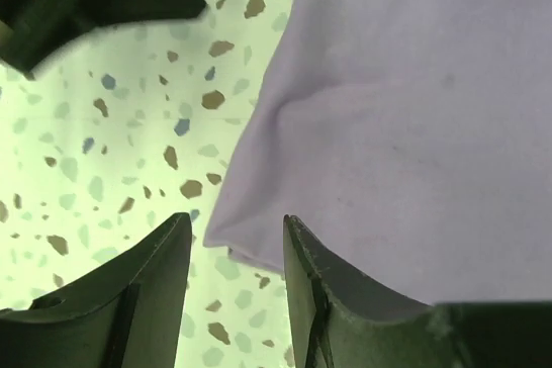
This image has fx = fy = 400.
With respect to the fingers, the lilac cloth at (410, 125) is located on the right.
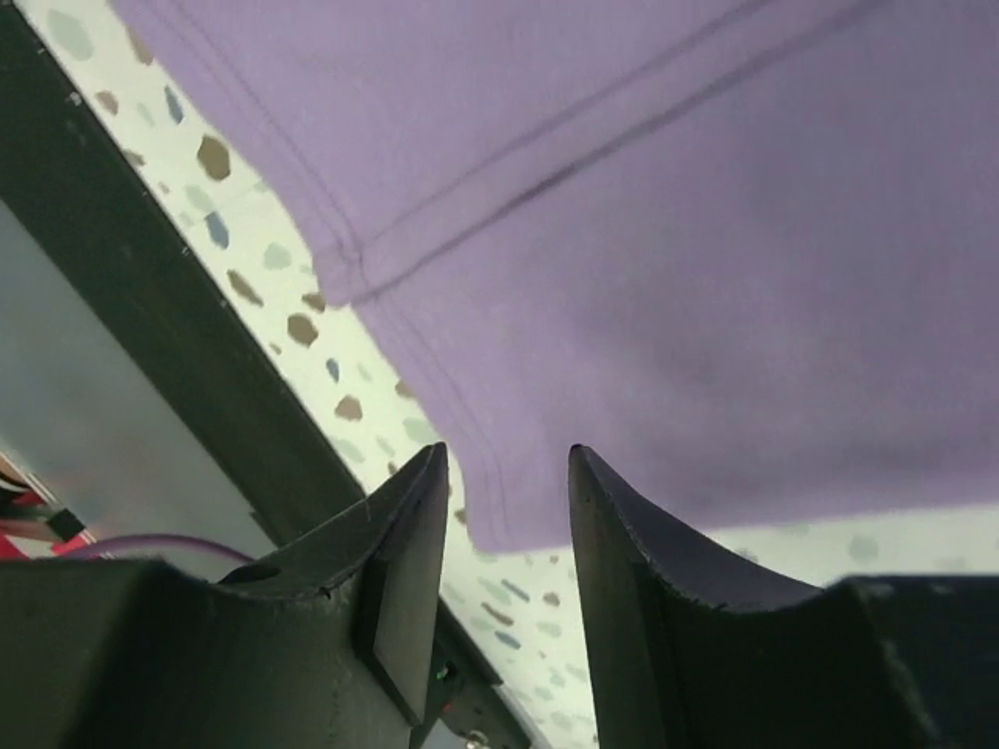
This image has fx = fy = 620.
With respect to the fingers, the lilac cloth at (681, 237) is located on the right.
